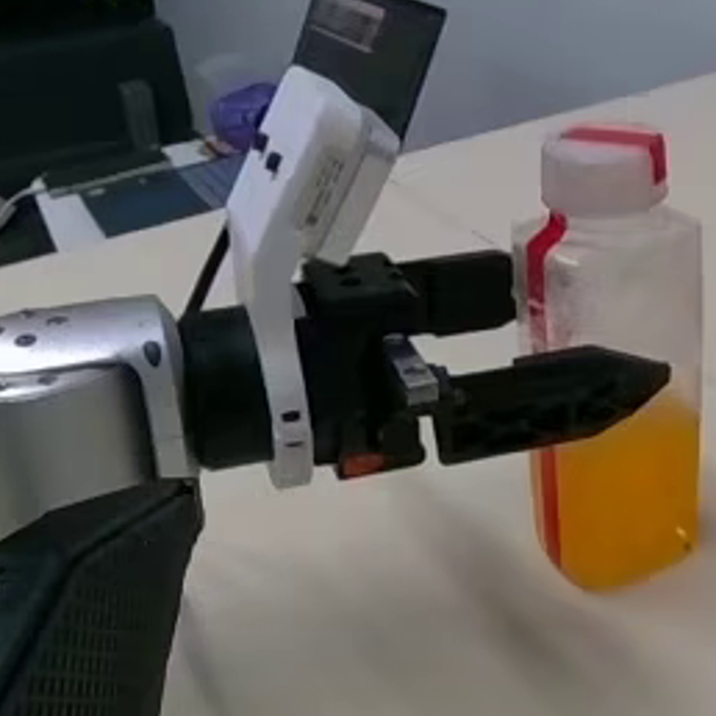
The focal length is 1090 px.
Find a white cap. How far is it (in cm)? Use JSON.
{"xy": [598, 170], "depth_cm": 32.2}
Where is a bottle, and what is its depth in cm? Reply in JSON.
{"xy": [611, 262], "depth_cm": 32.8}
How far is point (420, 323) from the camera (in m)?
0.346
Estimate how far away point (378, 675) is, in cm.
35.8
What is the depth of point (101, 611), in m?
0.078
